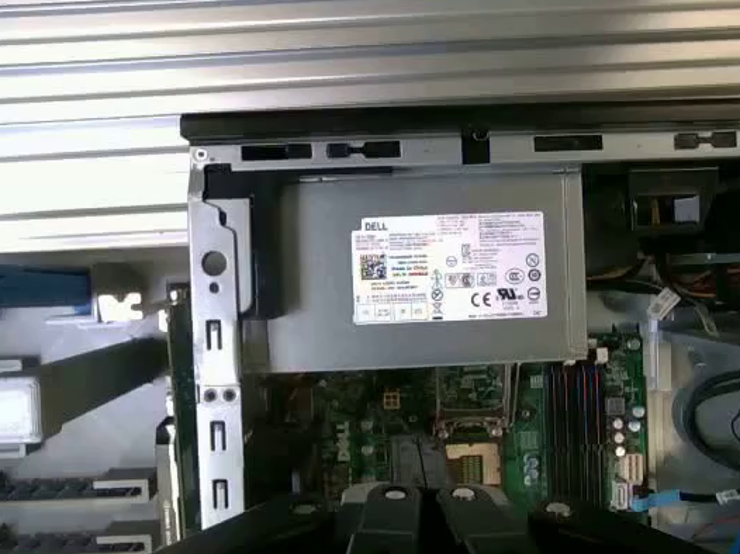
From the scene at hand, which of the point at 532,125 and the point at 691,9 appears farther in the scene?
the point at 691,9

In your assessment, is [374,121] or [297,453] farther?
[297,453]

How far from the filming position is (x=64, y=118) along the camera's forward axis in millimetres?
381

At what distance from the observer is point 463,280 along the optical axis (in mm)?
223

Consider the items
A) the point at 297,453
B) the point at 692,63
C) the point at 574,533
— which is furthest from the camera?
the point at 692,63

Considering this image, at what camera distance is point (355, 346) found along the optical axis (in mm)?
224

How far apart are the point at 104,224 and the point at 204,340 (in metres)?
0.217

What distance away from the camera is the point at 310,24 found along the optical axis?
379mm

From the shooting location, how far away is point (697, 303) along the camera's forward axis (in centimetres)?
33.6

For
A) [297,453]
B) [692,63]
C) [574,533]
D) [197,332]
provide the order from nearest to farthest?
[574,533] < [197,332] < [297,453] < [692,63]

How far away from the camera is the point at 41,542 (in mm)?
368

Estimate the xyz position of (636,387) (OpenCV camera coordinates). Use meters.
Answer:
(0.178, 0.074, 0.366)

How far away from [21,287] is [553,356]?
0.254m

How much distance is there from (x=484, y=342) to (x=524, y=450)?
0.177 meters

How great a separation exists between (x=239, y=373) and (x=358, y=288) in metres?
0.056

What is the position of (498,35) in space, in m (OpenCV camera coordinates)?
(0.088, -0.164, 0.377)

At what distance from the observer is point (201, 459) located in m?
0.208

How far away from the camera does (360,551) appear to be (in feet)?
0.293

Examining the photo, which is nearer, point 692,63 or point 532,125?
point 532,125

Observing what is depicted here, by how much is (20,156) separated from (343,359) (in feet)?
0.986

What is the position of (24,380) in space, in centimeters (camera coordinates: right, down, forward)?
(-14.7, 4.4, 23.7)

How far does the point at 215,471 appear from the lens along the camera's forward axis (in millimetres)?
208

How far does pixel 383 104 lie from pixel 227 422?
0.249 metres
